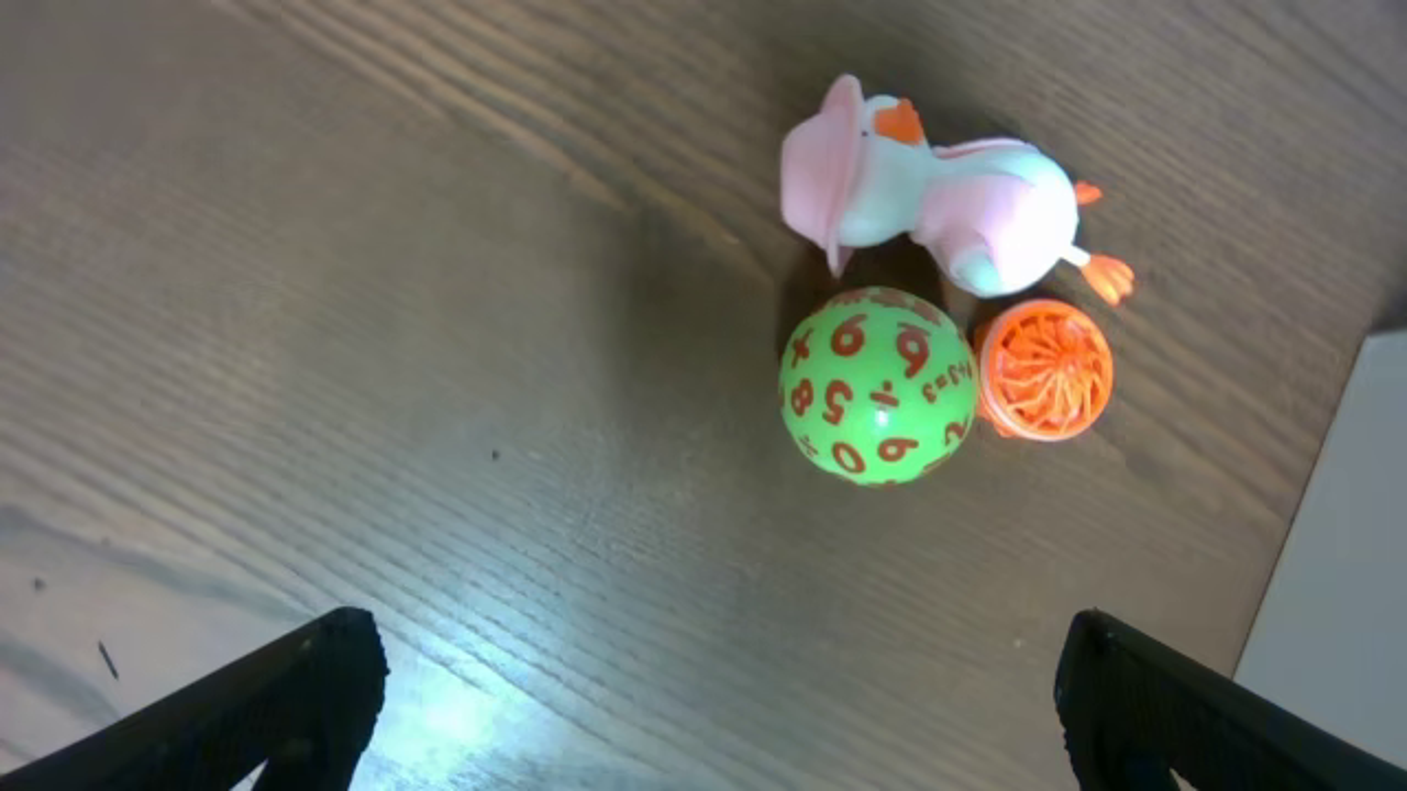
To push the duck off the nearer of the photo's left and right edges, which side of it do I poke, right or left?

Left

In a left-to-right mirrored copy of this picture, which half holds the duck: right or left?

Left

